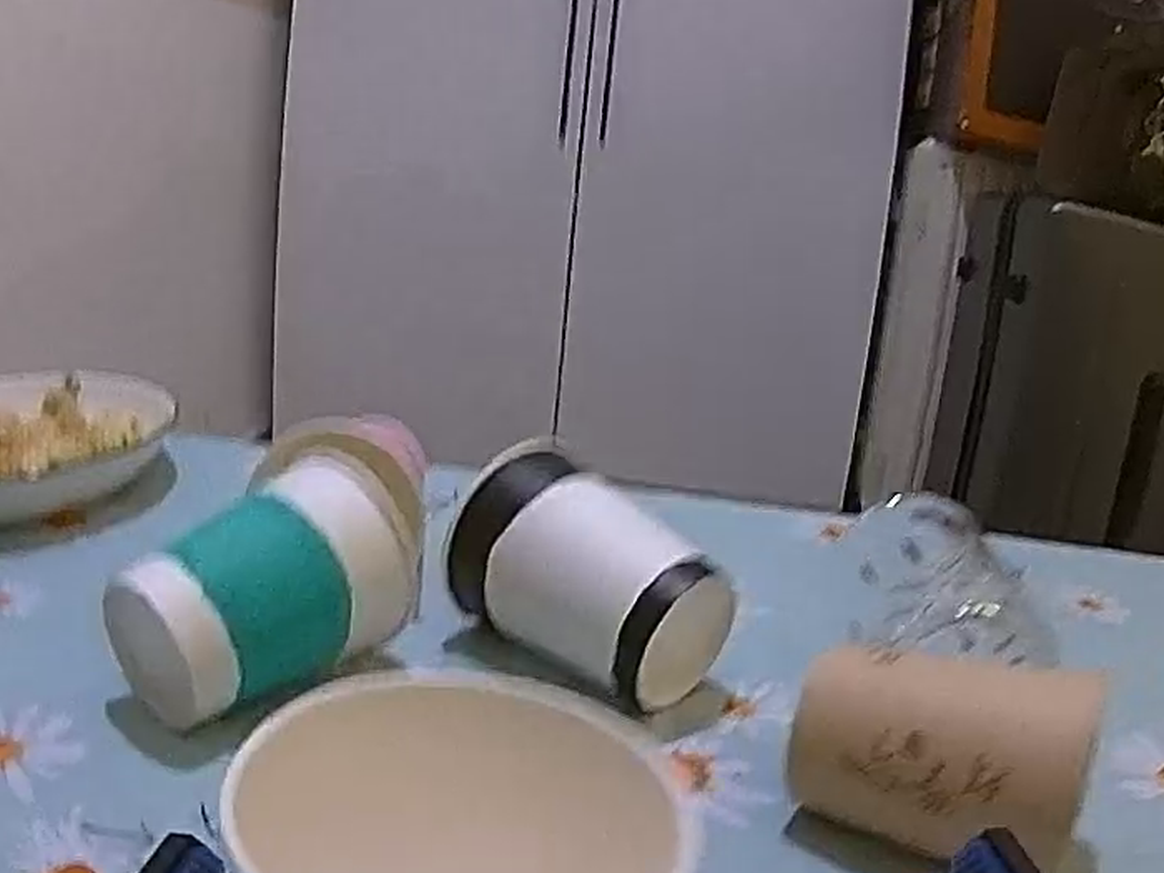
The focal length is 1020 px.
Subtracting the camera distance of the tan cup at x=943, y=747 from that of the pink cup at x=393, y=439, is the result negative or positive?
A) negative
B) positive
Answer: B
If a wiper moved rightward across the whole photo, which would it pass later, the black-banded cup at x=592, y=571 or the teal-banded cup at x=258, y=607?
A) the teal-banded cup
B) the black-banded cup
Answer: B
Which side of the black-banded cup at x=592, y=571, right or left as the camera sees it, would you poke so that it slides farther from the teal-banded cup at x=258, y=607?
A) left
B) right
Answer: A
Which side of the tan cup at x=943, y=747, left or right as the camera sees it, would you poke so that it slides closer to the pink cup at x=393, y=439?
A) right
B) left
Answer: A
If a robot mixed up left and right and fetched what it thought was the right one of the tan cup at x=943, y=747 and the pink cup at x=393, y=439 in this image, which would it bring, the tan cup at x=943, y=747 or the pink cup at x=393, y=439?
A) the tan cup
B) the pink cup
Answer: B
